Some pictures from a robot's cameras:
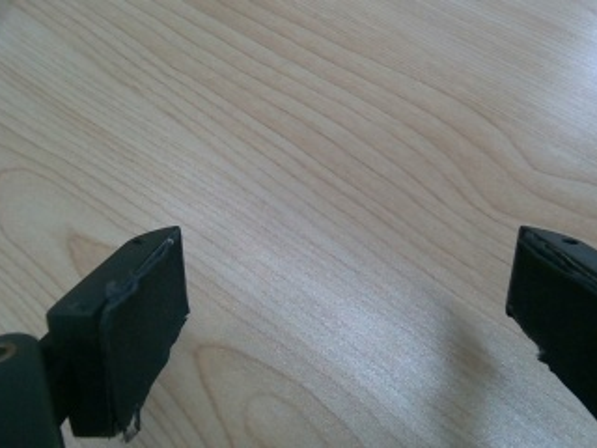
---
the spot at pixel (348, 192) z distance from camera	0.14 m
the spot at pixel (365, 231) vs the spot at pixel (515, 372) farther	the spot at pixel (365, 231)
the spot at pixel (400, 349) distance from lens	0.11 m
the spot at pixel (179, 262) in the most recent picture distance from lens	0.09 m
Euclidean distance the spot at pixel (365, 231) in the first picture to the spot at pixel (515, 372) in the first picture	0.06 m
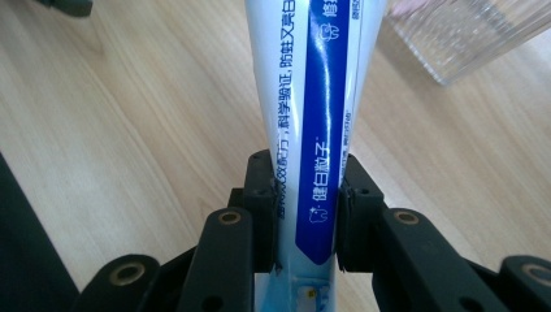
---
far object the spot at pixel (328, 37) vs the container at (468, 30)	the container at (468, 30)
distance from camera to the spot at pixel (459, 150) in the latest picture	0.21 m
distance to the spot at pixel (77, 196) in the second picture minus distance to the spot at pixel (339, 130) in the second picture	0.12 m
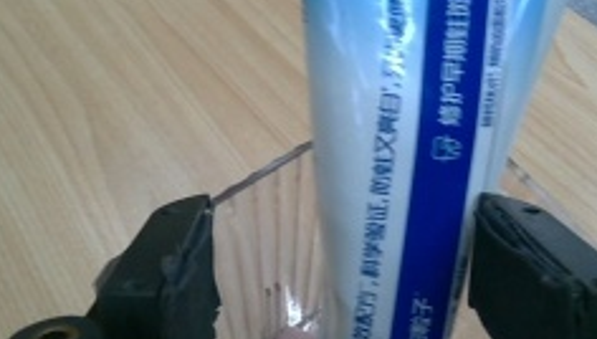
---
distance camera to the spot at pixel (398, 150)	0.08 m
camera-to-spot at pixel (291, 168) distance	0.13 m
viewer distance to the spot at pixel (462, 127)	0.08 m
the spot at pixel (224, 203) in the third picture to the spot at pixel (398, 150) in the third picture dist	0.05 m
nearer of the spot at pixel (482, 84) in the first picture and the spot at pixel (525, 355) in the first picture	the spot at pixel (525, 355) in the first picture
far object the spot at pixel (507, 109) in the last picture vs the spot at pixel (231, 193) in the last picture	the spot at pixel (231, 193) in the last picture
